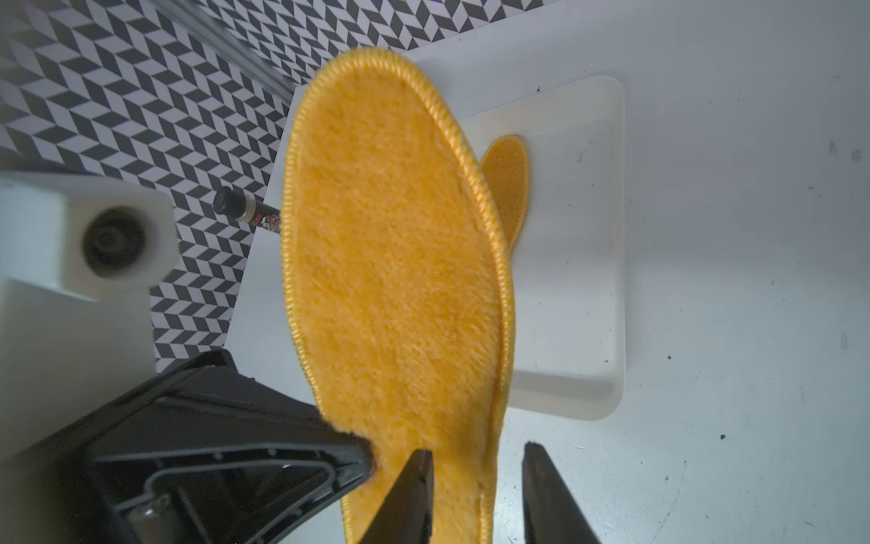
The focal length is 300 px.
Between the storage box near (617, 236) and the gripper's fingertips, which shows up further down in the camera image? The gripper's fingertips
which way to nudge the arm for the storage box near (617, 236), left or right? Right
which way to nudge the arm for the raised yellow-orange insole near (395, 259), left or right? Left
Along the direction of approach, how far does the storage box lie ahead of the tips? Approximately 20 cm
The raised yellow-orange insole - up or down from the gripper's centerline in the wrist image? Up
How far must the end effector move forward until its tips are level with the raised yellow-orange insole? Approximately 3 cm
